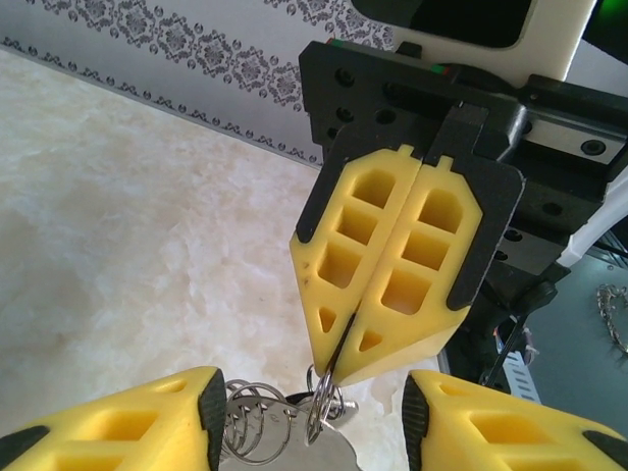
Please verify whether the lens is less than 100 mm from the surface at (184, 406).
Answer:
Yep.
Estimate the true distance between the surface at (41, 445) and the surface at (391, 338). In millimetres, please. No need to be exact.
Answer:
Looks like 74 mm.
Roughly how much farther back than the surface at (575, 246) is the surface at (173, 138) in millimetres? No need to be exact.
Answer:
About 159 mm.
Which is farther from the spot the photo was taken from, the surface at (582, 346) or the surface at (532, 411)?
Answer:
Farther: the surface at (582, 346)
